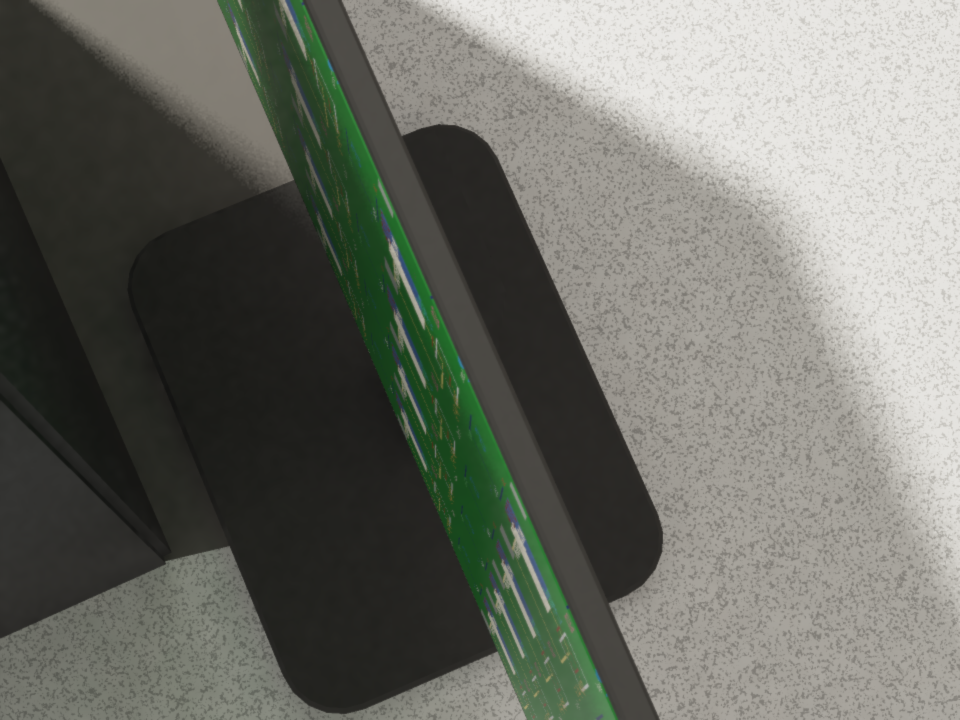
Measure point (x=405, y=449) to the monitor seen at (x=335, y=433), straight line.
~3.0cm
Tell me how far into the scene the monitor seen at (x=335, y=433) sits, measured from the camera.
Somewhere near 94.4cm.
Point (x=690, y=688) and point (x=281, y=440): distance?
Best guess: 20.0cm.
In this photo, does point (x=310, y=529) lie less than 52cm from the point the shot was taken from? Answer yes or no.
No
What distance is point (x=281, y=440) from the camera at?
Roughly 94.3cm.
